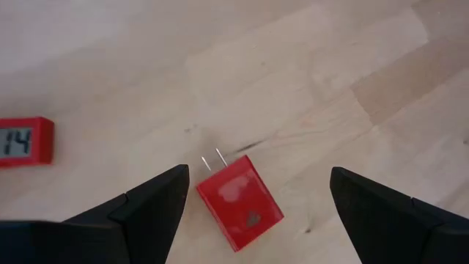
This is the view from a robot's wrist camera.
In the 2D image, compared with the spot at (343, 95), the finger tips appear lower.
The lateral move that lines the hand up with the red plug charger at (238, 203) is 0.9 cm left.
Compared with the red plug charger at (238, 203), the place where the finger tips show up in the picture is higher.
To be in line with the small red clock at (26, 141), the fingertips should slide 16.1 cm left.
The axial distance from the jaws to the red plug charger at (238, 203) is 4.8 cm.
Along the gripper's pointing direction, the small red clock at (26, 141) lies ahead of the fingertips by 6.0 cm.
